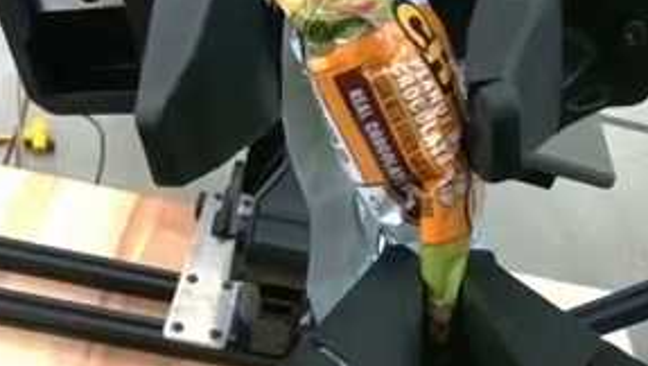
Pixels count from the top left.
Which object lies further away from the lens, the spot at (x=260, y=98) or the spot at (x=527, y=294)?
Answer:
the spot at (x=260, y=98)
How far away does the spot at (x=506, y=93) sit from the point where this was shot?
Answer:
8.7 cm, roughly.
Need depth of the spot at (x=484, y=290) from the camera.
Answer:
Maybe 8.9 cm.
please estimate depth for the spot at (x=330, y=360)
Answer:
It's 7.1 cm away.
